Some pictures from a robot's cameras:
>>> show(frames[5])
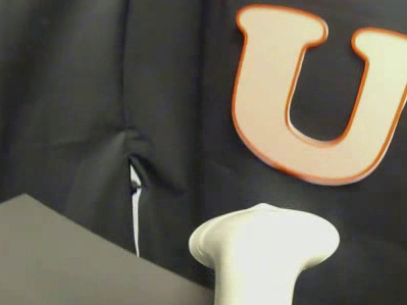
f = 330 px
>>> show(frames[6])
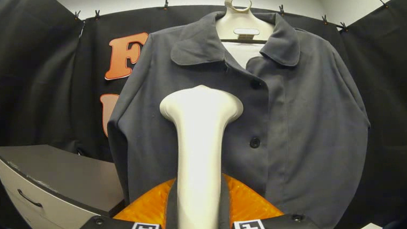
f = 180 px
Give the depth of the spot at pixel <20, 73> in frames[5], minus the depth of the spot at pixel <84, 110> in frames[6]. -15.7 inches.
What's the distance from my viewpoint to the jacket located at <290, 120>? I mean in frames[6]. About 10.0 inches.
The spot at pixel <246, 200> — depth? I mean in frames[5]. About 27.1 inches.
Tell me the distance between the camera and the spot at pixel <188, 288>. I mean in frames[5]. About 9.9 inches.
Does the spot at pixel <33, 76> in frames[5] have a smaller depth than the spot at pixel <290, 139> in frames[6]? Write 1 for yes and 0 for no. 0
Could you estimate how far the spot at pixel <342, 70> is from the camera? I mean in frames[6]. About 10.0 inches.
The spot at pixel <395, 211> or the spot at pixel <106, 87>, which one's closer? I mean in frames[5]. The spot at pixel <395, 211>.
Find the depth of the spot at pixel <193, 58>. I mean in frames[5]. About 26.3 inches.
